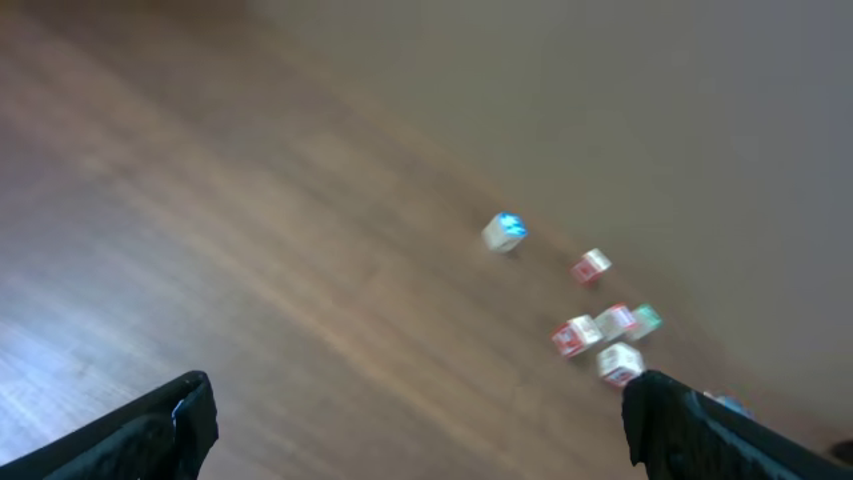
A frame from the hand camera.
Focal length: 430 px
Lining my fingers up with the white cube @ [620, 366] takes a sideways move of 20 cm right.
The white cube @ [620, 366] is at a depth of 44 cm.
